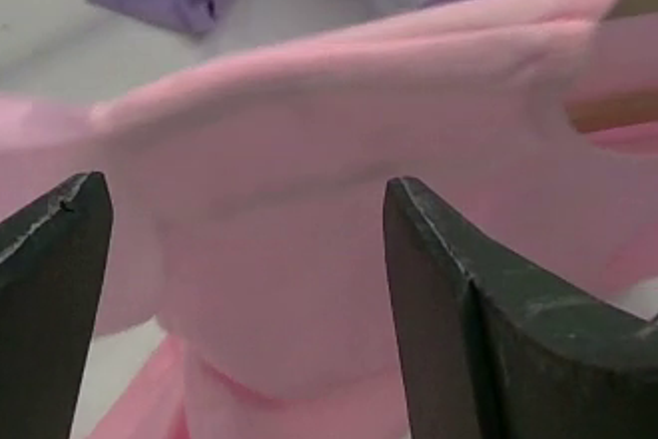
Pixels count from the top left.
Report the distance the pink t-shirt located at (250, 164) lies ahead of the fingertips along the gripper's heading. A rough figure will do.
6 centimetres

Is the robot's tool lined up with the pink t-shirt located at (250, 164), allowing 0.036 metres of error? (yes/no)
no

